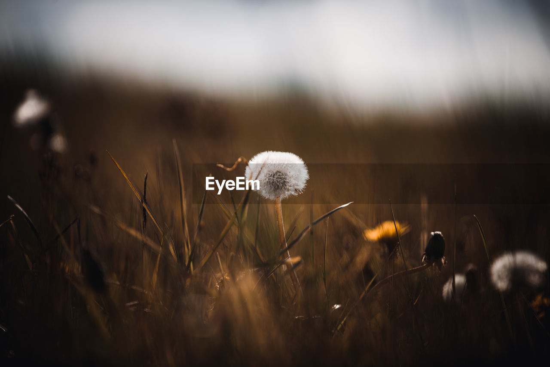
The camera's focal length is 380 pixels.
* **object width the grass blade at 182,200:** 0.1 inches
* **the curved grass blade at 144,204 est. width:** 0.1 inches
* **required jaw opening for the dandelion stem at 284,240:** 0.2 inches
